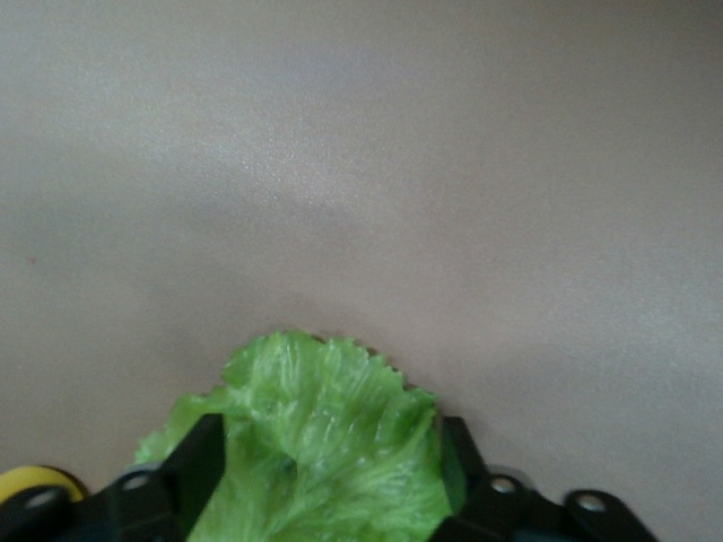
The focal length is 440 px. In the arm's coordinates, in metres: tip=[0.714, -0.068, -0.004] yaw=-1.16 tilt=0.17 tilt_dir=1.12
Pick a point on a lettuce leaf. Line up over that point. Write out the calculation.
Lettuce leaf: at (318, 385)
Where the gripper would land: (335, 431)
Gap right in the picture: about -0.004 m
Gap up in the picture: about 0.020 m
Picture right, in the arm's axes = (cos(yaw), sin(yaw)) = (cos(-1.16), sin(-1.16)) = (0.399, -0.917)
Picture up, in the arm's axes = (-sin(yaw), cos(yaw)) = (0.917, 0.399)
Move = gap right * picture right + gap up * picture up = -0.004 * (0.399, -0.917) + 0.020 * (0.917, 0.399) = (0.017, 0.012) m
Goal = tip + move = (0.714, -0.068) + (0.017, 0.012) = (0.731, -0.056) m
Distance to move = sqrt(0.017^2 + 0.012^2) = 0.021 m
Lined up before moving (within 0.02 m)? 0.021 >= 0.02, so no
